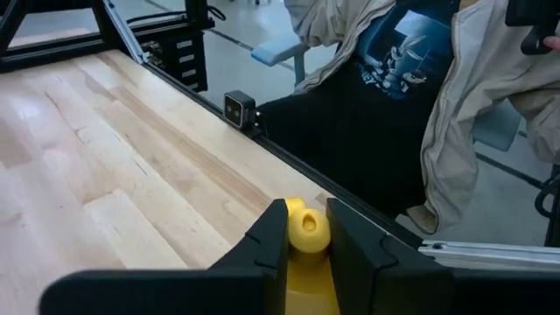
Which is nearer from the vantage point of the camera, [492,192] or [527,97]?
[527,97]

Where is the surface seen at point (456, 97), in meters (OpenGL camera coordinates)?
(0.374, 0.135, -0.604)

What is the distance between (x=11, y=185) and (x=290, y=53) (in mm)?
762

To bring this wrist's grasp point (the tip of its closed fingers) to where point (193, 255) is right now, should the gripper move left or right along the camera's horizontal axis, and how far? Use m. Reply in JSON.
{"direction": "left", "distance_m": 0.101}

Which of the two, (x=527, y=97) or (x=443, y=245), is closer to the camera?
(x=443, y=245)

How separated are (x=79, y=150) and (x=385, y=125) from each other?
642 millimetres

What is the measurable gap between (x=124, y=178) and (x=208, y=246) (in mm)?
155

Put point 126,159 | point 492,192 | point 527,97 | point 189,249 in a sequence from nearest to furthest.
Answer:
point 189,249, point 126,159, point 527,97, point 492,192

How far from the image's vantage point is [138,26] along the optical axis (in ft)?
2.360

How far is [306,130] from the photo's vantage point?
73.5 centimetres

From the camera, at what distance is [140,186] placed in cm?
35.4

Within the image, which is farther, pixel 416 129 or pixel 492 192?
pixel 492 192

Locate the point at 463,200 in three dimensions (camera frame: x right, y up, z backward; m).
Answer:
(0.426, -0.095, -0.661)

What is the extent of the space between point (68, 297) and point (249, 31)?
11.353ft

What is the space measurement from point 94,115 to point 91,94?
0.254 feet

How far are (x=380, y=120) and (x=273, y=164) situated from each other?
0.434 metres

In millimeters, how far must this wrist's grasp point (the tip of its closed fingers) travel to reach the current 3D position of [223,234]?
224

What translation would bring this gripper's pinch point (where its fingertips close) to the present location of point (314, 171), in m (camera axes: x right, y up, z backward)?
(0.035, 0.004, -0.289)

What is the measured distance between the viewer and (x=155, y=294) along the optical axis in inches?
1.39

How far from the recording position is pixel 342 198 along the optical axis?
1.197ft

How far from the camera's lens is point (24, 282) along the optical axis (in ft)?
0.847

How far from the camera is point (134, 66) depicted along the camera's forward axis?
0.598 meters

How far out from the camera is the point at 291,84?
236.1cm

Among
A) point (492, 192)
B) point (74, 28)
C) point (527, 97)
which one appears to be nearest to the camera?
point (527, 97)

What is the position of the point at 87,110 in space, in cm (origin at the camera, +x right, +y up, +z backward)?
(-32.4, 8.3, -46.5)

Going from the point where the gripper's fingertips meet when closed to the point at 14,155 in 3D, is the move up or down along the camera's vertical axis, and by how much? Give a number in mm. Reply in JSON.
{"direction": "up", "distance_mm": 26}

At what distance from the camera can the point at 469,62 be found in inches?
22.72
